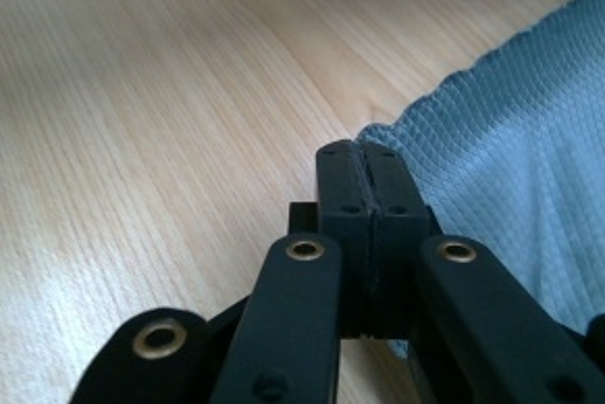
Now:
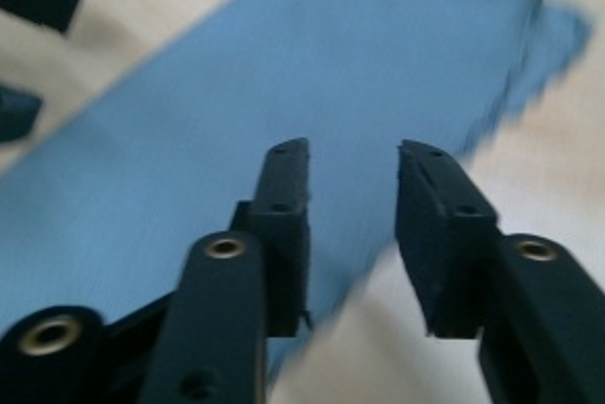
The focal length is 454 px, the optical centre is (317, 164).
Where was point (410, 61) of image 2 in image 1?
out of view
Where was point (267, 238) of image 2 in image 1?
on the gripper
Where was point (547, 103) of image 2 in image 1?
out of view
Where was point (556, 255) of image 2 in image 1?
on the gripper
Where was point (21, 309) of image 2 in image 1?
out of view
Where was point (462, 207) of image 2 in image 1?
on the gripper
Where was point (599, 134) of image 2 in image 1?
out of view
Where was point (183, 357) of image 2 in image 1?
on the gripper
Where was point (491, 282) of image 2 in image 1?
on the gripper
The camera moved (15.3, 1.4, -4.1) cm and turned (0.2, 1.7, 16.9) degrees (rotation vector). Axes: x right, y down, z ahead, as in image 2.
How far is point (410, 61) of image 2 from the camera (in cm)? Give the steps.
Same point in image 1: out of view, so can't triangulate
Estimated depth ≈ 17.9 cm
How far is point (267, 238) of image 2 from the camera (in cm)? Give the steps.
Same point in image 1: it moves with the camera, so can't triangulate
Estimated depth ≈ 7.3 cm
